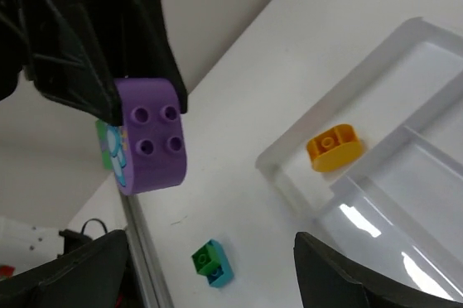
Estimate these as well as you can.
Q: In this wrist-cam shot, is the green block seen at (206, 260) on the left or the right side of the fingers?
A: left
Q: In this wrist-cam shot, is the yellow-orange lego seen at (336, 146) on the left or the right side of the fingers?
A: right
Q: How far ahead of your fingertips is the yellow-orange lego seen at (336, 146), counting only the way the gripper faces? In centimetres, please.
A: 21.2 cm
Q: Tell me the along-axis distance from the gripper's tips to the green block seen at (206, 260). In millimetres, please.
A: 144 mm
